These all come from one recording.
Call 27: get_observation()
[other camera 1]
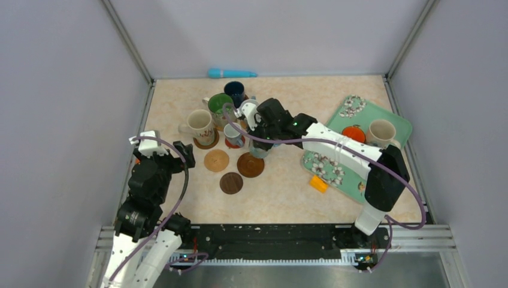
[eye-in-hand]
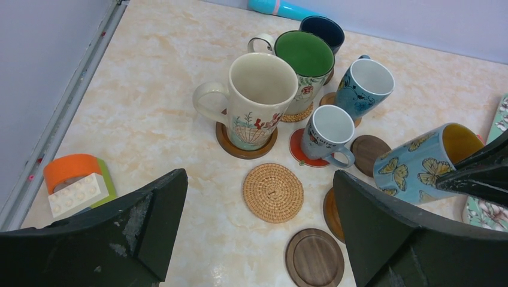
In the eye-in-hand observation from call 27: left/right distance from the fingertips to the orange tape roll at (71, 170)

left by 9.4 inches

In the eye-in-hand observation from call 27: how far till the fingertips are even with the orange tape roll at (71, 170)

4.0 inches

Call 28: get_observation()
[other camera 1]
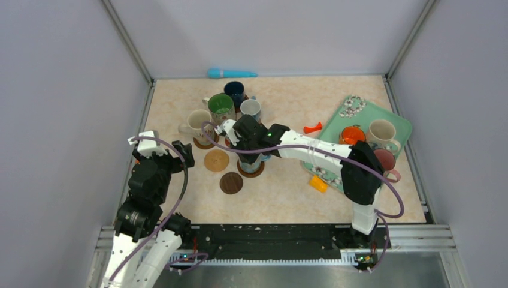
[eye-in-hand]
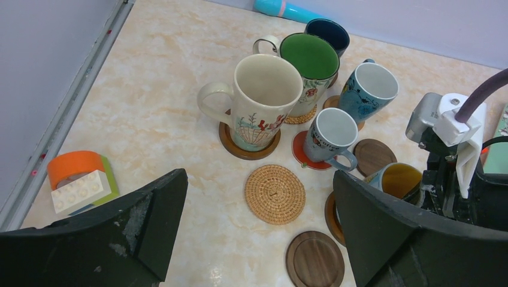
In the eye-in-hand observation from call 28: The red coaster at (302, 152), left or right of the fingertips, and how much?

right by 3.1 inches

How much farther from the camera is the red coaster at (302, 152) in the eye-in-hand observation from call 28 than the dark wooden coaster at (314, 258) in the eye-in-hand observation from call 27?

3.4 inches

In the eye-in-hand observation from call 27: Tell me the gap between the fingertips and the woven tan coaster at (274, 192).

10.8 inches

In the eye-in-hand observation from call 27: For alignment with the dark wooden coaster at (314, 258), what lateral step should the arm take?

right by 3.2 inches

